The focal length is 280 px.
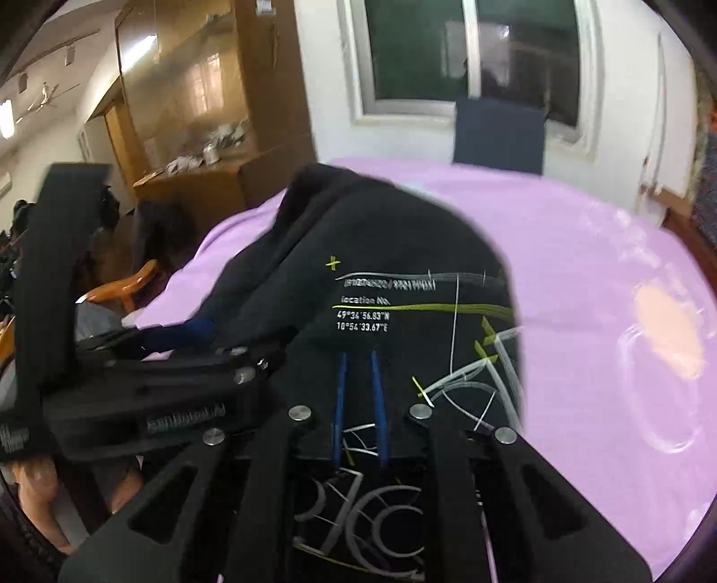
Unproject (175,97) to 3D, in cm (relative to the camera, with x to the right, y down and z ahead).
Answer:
(-105.1, -113.8, 103.7)

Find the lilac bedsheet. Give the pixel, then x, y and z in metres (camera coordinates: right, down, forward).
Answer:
(583, 251), at (0.295, -0.054, 0.264)

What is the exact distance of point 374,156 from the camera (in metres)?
1.245

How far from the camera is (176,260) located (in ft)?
3.877

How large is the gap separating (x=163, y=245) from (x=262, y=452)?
138.7cm

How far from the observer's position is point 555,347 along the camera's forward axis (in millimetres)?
177

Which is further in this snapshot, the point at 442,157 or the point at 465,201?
the point at 442,157

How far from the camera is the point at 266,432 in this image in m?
0.070

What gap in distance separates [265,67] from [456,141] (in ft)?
2.837

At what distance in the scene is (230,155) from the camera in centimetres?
107.2

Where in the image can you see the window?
(466, 50)

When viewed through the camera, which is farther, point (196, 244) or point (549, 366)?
point (196, 244)

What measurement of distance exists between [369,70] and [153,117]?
1371mm

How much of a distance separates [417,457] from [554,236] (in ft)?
1.159

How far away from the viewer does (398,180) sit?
0.435m

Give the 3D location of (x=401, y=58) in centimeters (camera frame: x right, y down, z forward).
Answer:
(22.0, -112.2, 95.3)

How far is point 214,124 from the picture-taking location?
1306 mm

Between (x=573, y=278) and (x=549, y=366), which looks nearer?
(x=549, y=366)

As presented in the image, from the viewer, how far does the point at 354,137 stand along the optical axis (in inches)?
47.81
